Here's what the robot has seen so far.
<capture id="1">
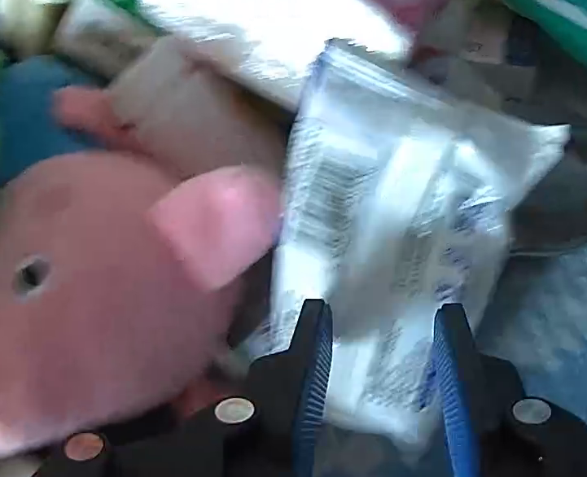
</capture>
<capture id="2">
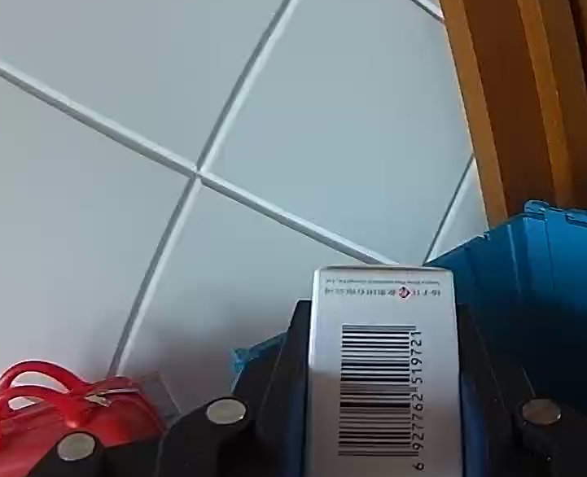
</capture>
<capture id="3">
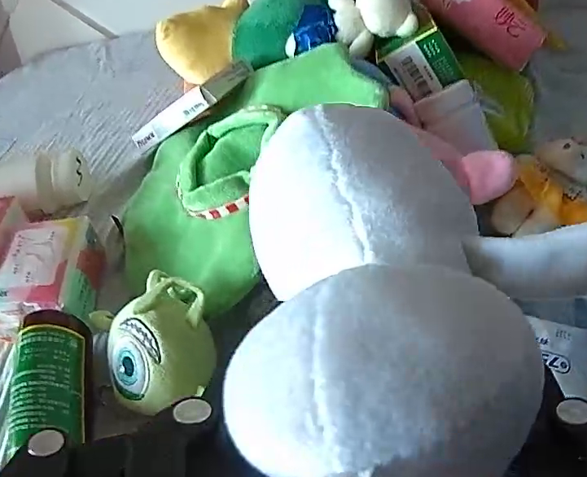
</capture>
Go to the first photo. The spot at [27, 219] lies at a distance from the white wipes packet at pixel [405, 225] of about 10.8 centimeters.
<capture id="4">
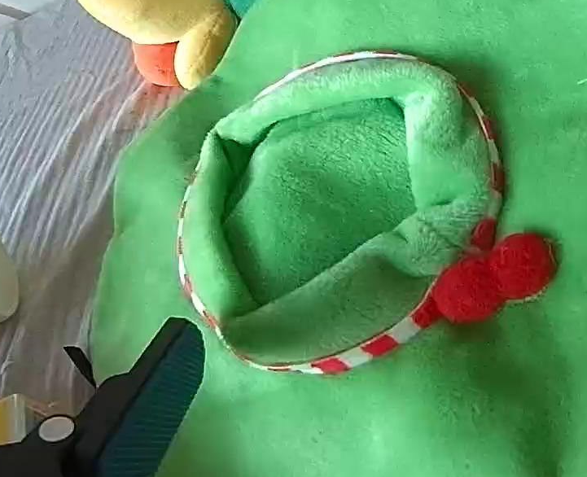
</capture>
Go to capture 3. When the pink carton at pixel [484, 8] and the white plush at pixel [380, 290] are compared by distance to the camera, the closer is the white plush.
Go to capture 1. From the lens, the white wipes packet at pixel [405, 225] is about 12.0 centimeters away.
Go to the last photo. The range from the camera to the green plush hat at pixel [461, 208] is 10.1 centimeters.
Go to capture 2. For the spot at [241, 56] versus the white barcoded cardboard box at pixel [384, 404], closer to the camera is the white barcoded cardboard box at pixel [384, 404].
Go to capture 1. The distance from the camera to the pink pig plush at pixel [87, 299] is 12.4 centimeters.
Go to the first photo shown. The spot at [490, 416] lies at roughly 7.7 centimeters from the camera.
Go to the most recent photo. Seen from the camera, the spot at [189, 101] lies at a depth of 18.8 centimeters.
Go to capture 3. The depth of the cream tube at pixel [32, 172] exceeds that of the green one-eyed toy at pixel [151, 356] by 13.5 centimeters.
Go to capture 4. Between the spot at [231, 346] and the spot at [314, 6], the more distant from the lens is the spot at [314, 6].
